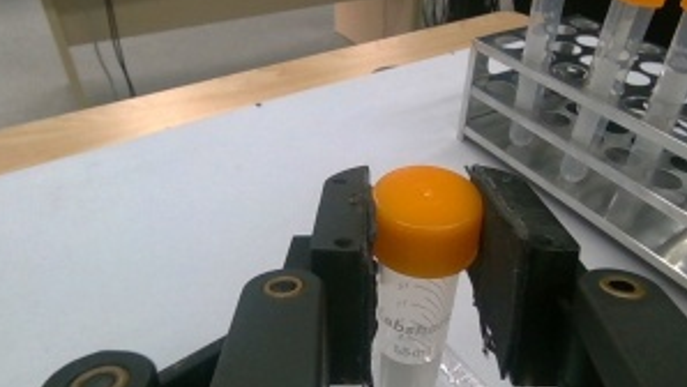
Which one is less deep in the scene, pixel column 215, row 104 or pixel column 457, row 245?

pixel column 457, row 245

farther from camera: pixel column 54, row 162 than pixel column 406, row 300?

Yep

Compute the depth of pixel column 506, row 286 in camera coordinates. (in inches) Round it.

3

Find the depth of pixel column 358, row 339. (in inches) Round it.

3

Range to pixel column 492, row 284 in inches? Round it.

3

